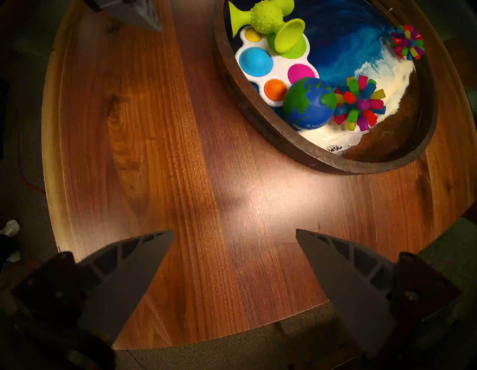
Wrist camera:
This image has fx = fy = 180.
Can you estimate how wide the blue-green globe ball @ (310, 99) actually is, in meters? Just about 0.060 meters.
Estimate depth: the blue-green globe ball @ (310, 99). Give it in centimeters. The camera is 19.1 centimeters from the blue-green globe ball @ (310, 99).
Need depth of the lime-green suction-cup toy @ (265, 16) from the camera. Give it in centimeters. Somewhere near 20.0 centimeters.
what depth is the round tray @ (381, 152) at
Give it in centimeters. 26.4 centimeters.
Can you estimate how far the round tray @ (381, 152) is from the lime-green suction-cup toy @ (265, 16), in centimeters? About 26.5 centimeters apart.
